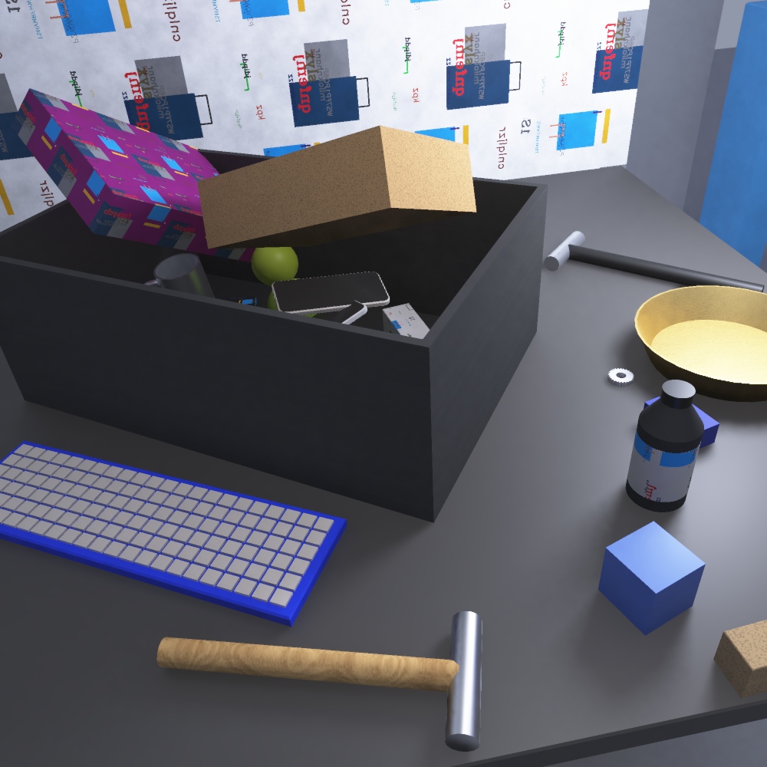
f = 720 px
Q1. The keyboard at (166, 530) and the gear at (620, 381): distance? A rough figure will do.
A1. 58 cm

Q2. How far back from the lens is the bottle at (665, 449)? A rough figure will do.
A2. 70 cm

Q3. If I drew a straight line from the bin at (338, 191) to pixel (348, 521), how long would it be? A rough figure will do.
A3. 35 cm

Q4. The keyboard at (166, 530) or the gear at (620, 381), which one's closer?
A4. the keyboard

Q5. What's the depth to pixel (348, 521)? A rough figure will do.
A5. 76 cm

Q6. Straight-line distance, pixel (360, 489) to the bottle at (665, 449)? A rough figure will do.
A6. 31 cm

